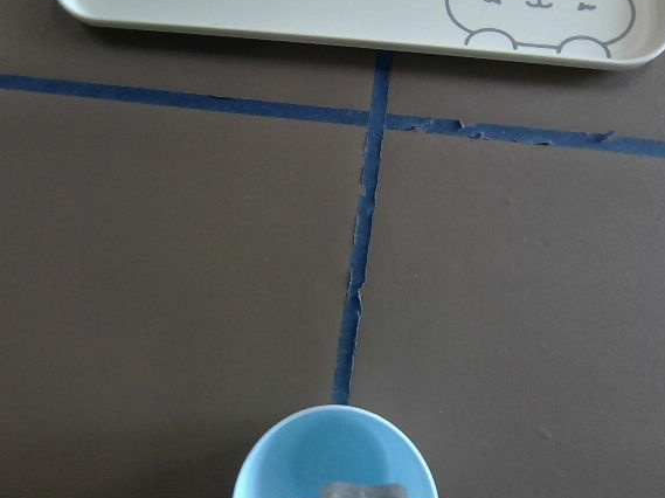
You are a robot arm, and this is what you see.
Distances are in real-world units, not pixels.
Question: how far point (635, 257) from point (634, 247)
Answer: 6 millimeters

Question: For this image, determine the depth of point (634, 247).
[a] 301 millimeters
[b] 620 millimeters
Answer: [a] 301 millimeters

Question: Give the depth of point (35, 454) relative to the camera.
[a] 81 millimeters
[b] 291 millimeters
[c] 154 millimeters
Answer: [b] 291 millimeters

Question: Point (635, 257) is how far from the camera?
[a] 162 millimeters
[b] 87 millimeters
[c] 299 millimeters
[d] 554 millimeters
Answer: [c] 299 millimeters

